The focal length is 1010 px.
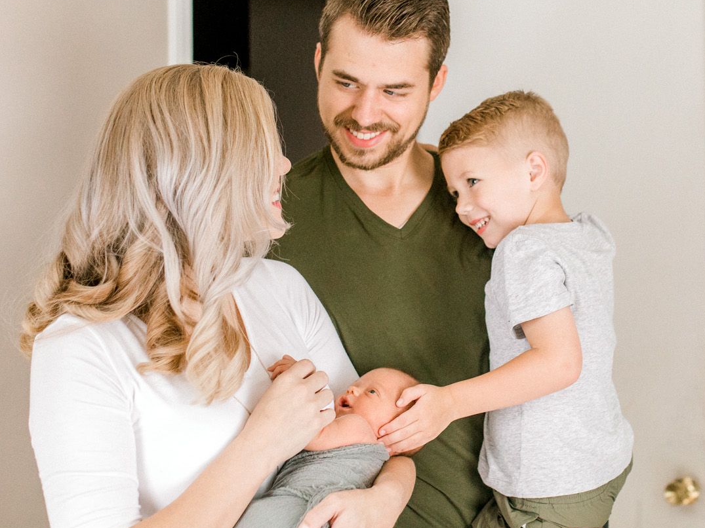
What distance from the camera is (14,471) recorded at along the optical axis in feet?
6.47

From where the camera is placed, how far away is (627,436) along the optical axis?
155 cm

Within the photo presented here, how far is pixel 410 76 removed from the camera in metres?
1.60

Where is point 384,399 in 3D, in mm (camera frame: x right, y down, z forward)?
(42, 172, 1282)

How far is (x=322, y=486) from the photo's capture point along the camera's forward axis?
44.6 inches

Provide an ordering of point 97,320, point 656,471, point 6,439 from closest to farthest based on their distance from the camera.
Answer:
point 97,320, point 6,439, point 656,471

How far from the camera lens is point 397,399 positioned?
130cm

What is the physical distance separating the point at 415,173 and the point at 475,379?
0.47 meters

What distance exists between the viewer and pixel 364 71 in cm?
158

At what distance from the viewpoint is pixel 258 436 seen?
3.48ft

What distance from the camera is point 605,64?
7.89 ft

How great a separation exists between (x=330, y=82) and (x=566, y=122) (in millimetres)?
1040

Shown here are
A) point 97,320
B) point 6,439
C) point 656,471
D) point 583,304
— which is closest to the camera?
point 97,320

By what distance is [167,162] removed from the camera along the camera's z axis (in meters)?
1.10

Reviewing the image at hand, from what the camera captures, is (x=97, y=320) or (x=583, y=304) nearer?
(x=97, y=320)

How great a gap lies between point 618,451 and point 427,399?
396 millimetres

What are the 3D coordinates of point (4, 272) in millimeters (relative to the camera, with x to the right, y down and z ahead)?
(-651, 14, 1944)

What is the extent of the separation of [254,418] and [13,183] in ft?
3.54

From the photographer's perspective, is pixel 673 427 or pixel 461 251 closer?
pixel 461 251

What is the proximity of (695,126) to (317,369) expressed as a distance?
1.39 m

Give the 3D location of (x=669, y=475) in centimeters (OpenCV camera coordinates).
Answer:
(74, 49, 231)

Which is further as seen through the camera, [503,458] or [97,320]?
[503,458]

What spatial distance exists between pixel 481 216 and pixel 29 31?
3.27 ft
